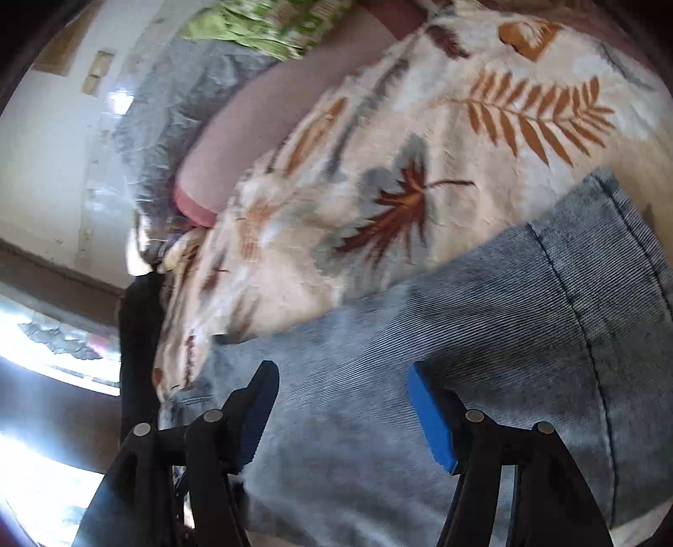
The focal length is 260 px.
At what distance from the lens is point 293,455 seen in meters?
0.175

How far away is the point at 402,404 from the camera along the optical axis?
134mm

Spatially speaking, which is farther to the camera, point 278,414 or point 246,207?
point 246,207

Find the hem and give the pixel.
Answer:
[622,252]

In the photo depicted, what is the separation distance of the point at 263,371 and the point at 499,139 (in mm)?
220

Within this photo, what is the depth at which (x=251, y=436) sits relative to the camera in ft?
0.248

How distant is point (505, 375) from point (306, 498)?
164 millimetres

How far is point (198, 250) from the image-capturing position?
627 mm

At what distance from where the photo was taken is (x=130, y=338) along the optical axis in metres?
0.572

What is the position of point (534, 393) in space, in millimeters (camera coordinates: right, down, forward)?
(90, 45, 89)

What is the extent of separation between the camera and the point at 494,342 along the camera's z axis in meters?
0.107

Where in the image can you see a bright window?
(35, 356)

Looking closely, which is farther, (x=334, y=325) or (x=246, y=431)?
(x=334, y=325)

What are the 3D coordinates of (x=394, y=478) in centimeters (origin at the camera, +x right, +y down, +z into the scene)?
(3.2, 10.8, 12.4)

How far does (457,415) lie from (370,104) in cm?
34.6

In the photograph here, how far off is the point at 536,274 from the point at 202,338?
465mm

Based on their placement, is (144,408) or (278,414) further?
(144,408)

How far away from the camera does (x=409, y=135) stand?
0.668ft

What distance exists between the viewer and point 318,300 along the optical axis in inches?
8.79
